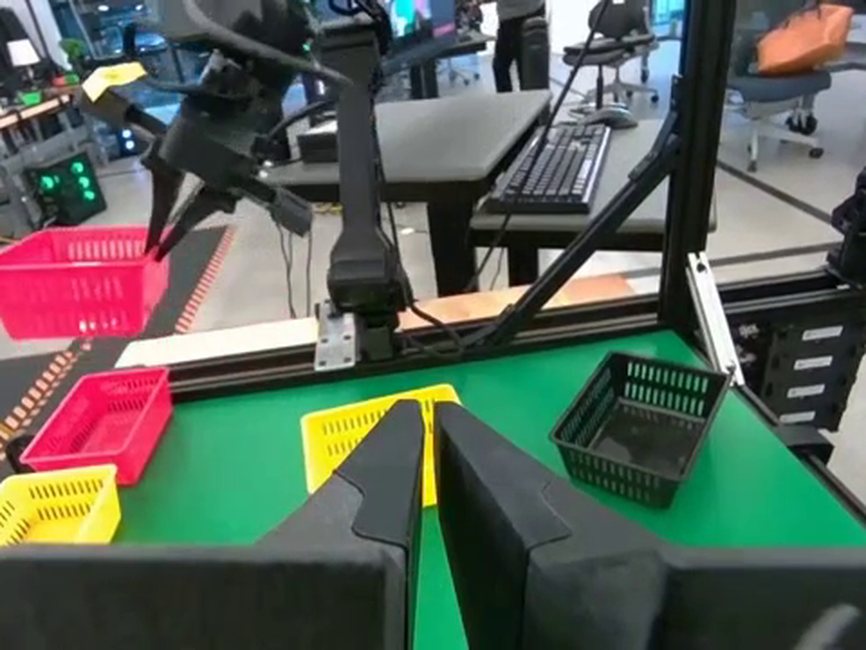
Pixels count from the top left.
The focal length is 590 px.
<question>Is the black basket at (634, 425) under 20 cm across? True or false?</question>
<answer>True.</answer>
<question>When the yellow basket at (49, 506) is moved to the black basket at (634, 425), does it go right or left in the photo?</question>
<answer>Right.</answer>
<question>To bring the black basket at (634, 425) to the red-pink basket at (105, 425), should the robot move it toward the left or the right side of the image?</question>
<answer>Left.</answer>
